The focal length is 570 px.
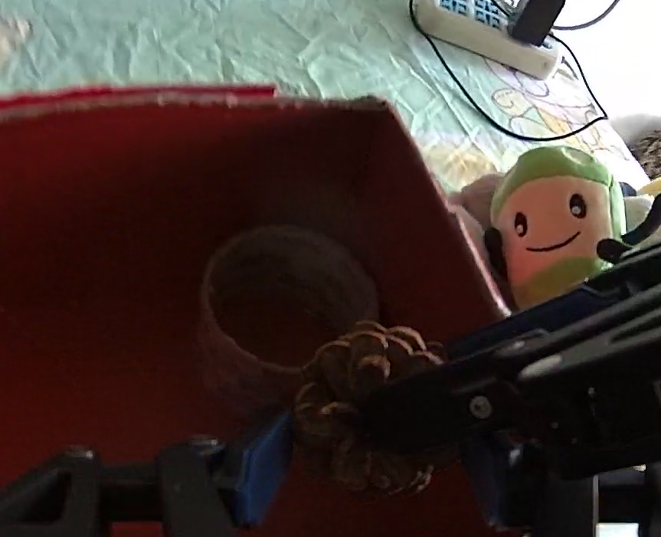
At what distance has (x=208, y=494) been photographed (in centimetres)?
8.4

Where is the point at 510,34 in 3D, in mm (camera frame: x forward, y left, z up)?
(561, -190, 256)

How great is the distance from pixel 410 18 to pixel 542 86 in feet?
0.542

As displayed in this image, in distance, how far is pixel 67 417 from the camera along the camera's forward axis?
247mm

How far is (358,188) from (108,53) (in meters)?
0.280

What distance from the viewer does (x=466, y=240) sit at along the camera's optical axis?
211 millimetres

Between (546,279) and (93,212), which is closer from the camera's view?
(93,212)

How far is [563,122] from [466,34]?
14.2 cm

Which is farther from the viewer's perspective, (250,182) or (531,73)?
(531,73)

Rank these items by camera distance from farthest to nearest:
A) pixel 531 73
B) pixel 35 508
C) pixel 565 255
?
pixel 531 73
pixel 565 255
pixel 35 508

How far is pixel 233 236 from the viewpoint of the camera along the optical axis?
0.931 ft

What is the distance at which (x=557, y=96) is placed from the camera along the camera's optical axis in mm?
573

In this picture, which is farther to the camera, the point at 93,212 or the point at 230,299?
the point at 230,299

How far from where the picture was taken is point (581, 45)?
31.18 inches

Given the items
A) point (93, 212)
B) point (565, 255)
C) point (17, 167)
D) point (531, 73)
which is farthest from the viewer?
point (531, 73)

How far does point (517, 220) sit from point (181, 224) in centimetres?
17.2

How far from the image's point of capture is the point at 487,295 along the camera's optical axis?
0.659ft

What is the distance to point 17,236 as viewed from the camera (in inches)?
9.27

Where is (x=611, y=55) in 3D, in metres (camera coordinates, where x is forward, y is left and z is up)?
(0.822, -0.461, 0.361)

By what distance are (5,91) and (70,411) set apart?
0.854 ft

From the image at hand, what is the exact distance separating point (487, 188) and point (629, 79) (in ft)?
2.444

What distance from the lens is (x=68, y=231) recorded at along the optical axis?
245 mm

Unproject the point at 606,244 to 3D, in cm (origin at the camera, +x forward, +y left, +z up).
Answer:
(24.7, -13.0, 1.2)
